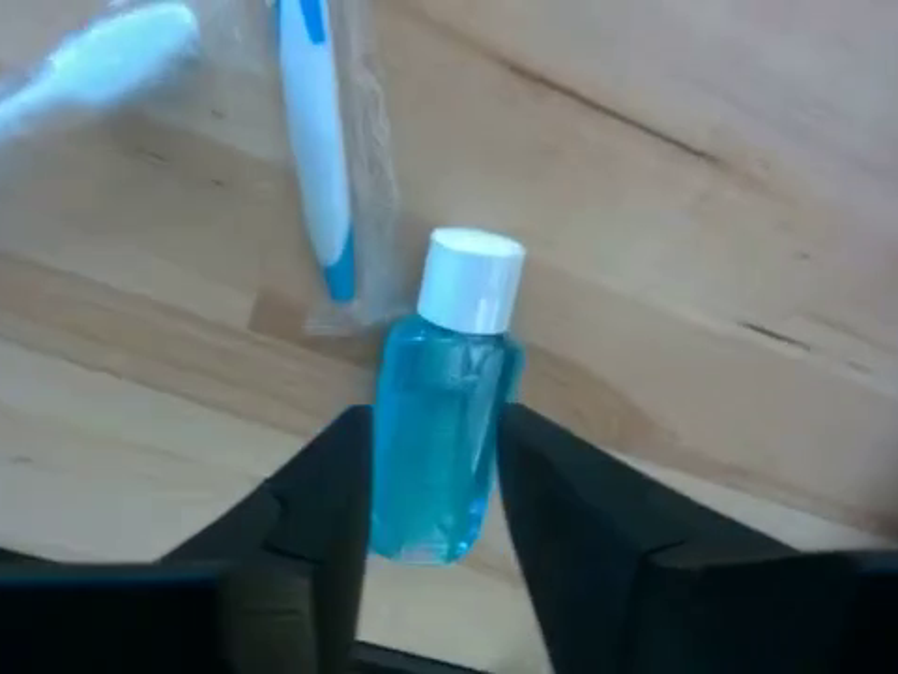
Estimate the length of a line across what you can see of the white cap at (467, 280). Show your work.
True span ≈ 2.1 cm
Endpoints: (425, 272), (515, 290)
Span in the image = √((515 − 425)² + (290 − 272)²) = 92 px
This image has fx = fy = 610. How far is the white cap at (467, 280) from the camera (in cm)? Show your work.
Depth = focal length × true span / span in the image = 610 × 2.1 / 92 = 13.9 cm
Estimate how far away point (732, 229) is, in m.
0.160
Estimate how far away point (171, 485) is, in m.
0.190
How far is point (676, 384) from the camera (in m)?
0.178
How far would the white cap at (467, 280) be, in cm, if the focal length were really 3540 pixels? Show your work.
Depth = focal length × true span / span in the image = 3540 × 2.1 / 92 = 80.8 cm
